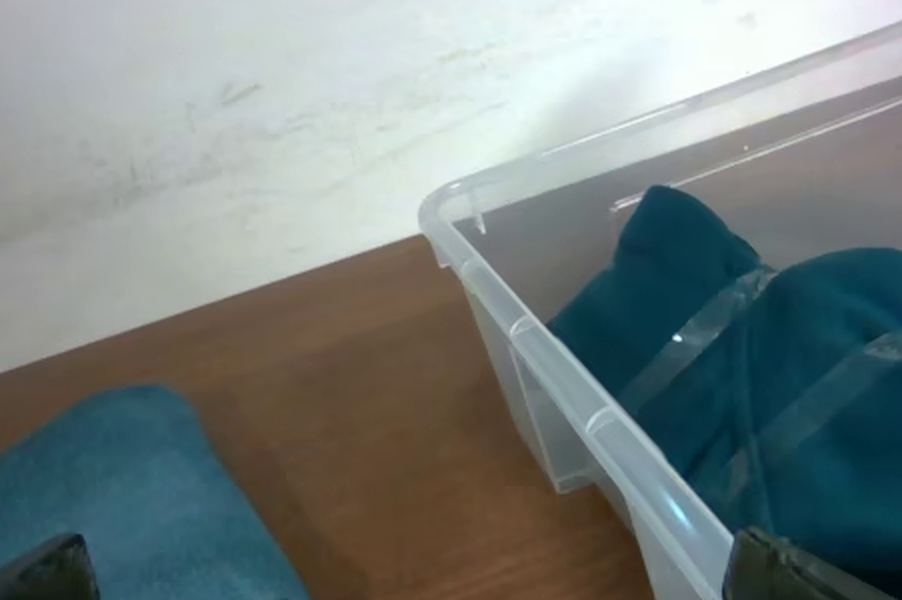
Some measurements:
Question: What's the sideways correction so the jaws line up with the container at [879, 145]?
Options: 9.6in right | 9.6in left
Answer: 9.6in right

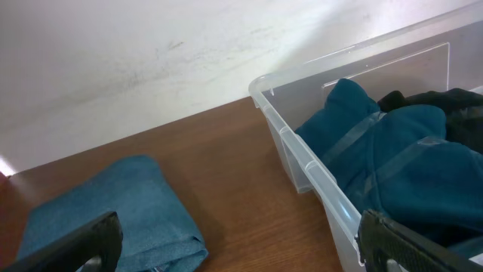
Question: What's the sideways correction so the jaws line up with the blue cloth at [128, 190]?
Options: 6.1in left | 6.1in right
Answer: 6.1in left

